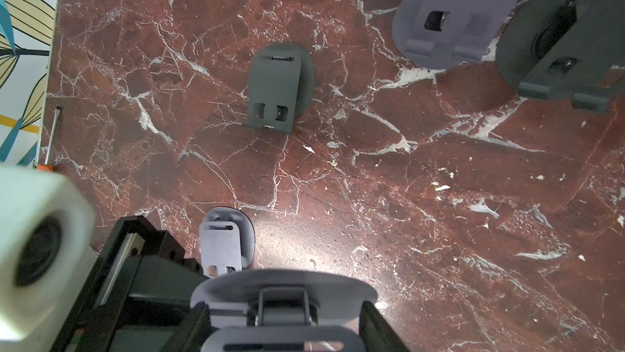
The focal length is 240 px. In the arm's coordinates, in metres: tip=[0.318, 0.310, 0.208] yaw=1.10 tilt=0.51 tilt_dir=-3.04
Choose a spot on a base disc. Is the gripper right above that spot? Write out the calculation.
Base disc: at (282, 285)
Spot straight below the gripper: (283, 314)
Offset right in the image ≈ -0.001 m
Offset up in the image ≈ 0.012 m
Image right, in the arm's axes = (cos(yaw), sin(yaw)) = (cos(1.10), sin(1.10)) = (0.454, 0.891)
Image up, in the arm's axes = (-sin(yaw), cos(yaw)) = (-0.891, 0.454)
Move = offset right · image right + offset up · image up = -0.001 · (0.454, 0.891) + 0.012 · (-0.891, 0.454) = (-0.011, 0.005) m
Target = tip + move = (0.318, 0.310) + (-0.011, 0.005) = (0.307, 0.315) m
Length of the move = √((-0.011)² + 0.005²) = 0.012 m
Lined up (within 0.02 m)? 0.012 < 0.02, so yes
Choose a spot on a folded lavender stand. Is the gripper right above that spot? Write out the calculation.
Folded lavender stand: at (225, 247)
Spot straight below the gripper: (283, 314)
Offset right in the image ≈ -0.132 m
Offset up in the image ≈ -0.043 m (measured parallel to the ground, though from here the point appears above the landing spot)
Image right, in the arm's axes = (cos(yaw), sin(yaw)) = (cos(1.10), sin(1.10)) = (0.454, 0.891)
Image up, in the arm's axes = (-sin(yaw), cos(yaw)) = (-0.891, 0.454)
Move = offset right · image right + offset up · image up = -0.132 · (0.454, 0.891) + (-0.043) · (-0.891, 0.454) = (-0.022, -0.137) m
Target = tip + move = (0.318, 0.310) + (-0.022, -0.137) = (0.296, 0.173) m
Length of the move = √((-0.022)² + (-0.137)²) = 0.139 m
Lined up (within 0.02 m)? 0.139 ≥ 0.02, so no
